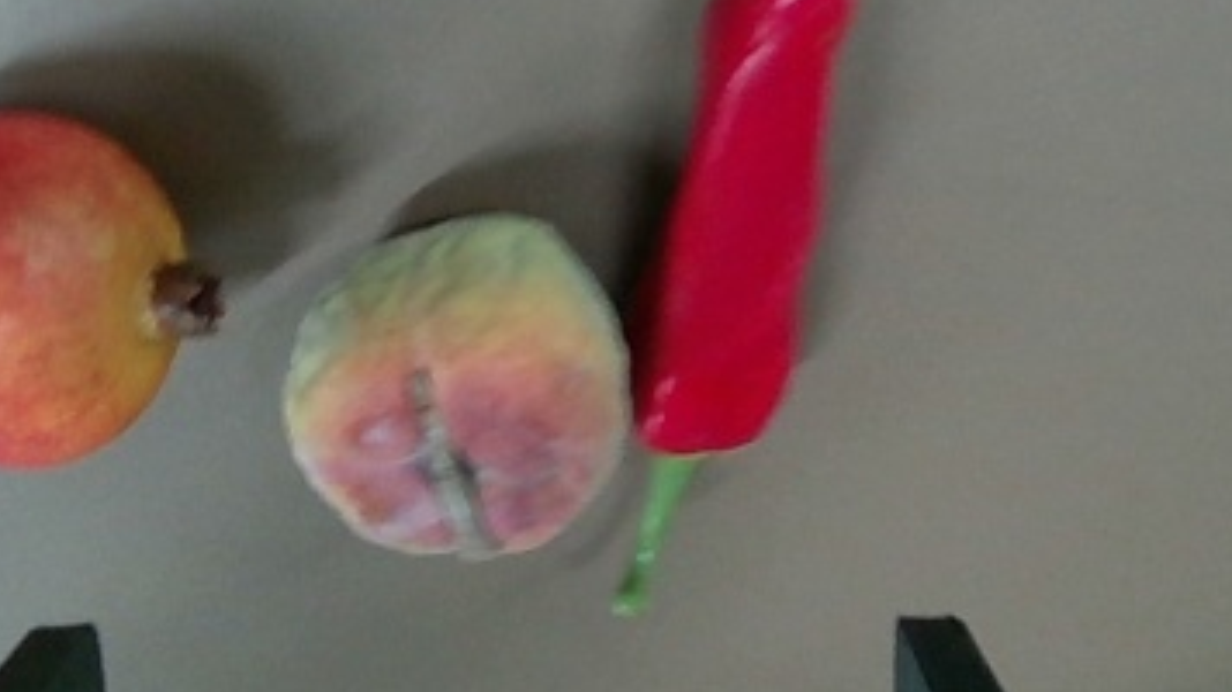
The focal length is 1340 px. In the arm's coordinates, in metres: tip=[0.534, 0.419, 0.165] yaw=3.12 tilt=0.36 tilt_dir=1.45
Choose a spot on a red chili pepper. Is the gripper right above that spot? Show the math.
Red chili pepper: pixel (714, 351)
Where the gripper would land: (558, 96)
Offset right in the picture ≈ 0.035 m
Offset up in the picture ≈ -0.049 m
Picture right, in the arm's axes = (cos(yaw), sin(yaw)) = (cos(3.12), sin(3.12)) = (-1.000, 0.022)
Picture up, in the arm's axes = (-sin(yaw), cos(yaw)) = (-0.022, -1.000)
Move = offset right × picture right + offset up × picture up = 0.035 × (-1.000, 0.022) + (-0.049) × (-0.022, -1.000) = (-0.034, 0.050) m
New position = tip + move = (0.534, 0.419) + (-0.034, 0.050) = (0.500, 0.469) m
Length of the move = √((-0.034)² + 0.050²) = 0.060 m
Lined up (within 0.02 m)? 0.060 ≥ 0.02, so no
